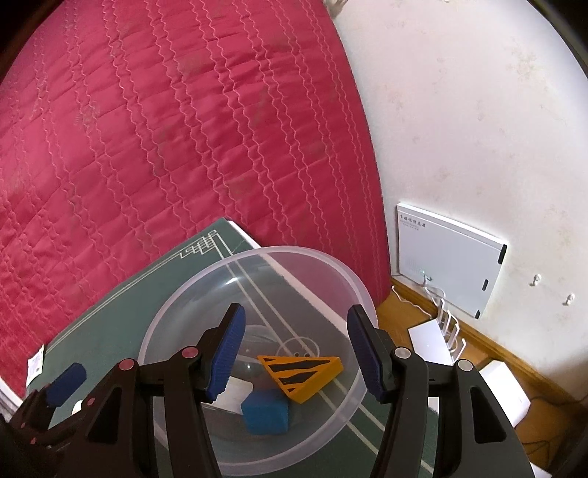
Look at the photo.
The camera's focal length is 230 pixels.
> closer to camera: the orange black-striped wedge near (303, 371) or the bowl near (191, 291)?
orange black-striped wedge
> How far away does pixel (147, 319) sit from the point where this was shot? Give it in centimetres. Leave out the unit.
26.7
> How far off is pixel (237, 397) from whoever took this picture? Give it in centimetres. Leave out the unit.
14.6
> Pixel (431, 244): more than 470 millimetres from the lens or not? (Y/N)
Y
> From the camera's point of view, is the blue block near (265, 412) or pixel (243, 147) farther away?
pixel (243, 147)
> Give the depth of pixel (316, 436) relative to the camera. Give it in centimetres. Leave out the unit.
9.1
